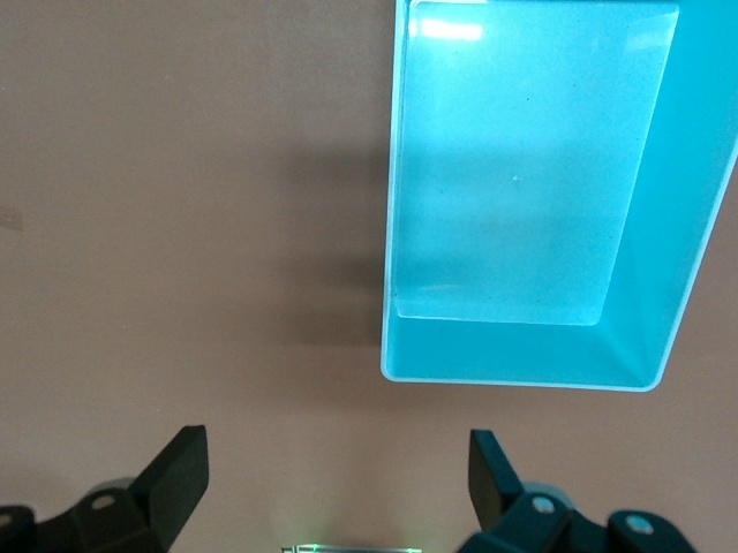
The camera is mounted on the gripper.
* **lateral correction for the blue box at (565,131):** right
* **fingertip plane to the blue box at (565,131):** 25.3 centimeters
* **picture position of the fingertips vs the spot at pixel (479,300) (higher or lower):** lower
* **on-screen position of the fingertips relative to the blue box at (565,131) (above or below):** below
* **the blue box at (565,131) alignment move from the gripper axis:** 18.7 centimeters to the right; 16.3 centimeters up
